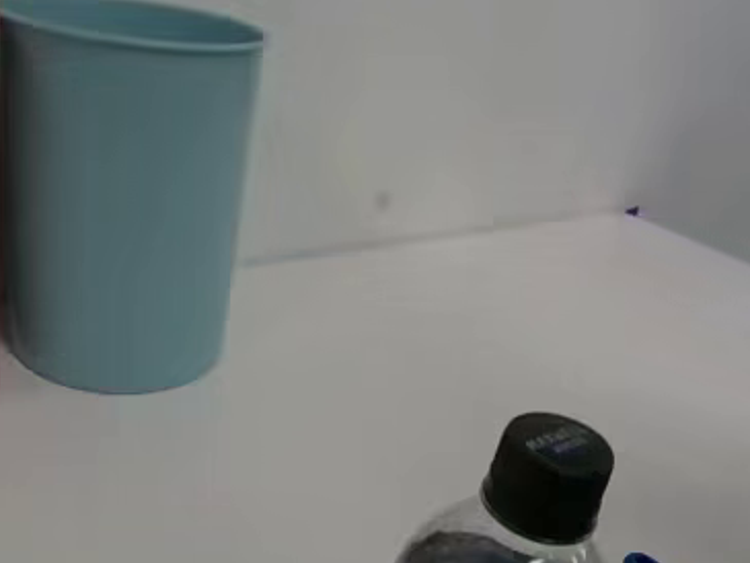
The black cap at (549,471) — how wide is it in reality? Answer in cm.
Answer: Probably around 2.9 cm.
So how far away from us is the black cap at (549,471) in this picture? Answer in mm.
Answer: Roughly 202 mm.
